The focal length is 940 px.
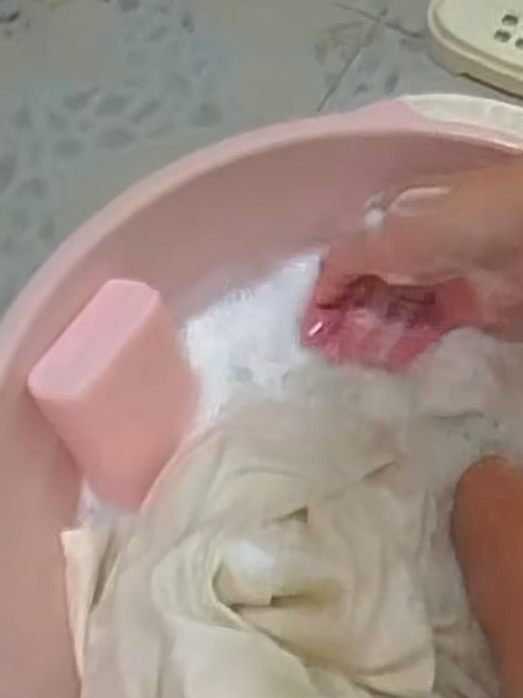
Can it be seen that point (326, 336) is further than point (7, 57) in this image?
No

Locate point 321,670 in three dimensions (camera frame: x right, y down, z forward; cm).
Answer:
(2.0, 10.4, 31.5)

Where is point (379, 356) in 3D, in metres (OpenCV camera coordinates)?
(0.054, 0.003, 0.427)

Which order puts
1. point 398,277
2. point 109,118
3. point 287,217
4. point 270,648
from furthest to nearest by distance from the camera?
point 109,118 > point 287,217 > point 398,277 > point 270,648

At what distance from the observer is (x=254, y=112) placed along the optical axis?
0.55m

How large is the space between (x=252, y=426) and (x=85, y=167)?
22.2 centimetres

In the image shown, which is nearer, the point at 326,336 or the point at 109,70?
the point at 326,336

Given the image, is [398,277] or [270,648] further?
[398,277]

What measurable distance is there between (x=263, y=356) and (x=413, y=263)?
10.4 centimetres

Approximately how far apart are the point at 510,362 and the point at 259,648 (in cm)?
17.3

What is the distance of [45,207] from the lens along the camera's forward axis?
0.53 metres

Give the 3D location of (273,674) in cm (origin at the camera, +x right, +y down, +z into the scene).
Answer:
(0.4, 10.0, 29.9)

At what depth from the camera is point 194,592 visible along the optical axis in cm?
31.2

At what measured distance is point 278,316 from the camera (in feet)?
1.44

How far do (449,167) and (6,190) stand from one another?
26.2cm

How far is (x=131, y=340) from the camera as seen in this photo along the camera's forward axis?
14.28 inches

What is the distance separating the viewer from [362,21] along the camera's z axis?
57.3 centimetres

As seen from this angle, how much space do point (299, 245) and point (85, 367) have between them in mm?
116

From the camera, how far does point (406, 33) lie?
0.57 m

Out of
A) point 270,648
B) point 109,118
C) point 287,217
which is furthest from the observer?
point 109,118

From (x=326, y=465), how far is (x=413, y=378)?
6.8 centimetres

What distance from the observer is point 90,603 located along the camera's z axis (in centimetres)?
38.1

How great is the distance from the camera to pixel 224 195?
1.257 ft
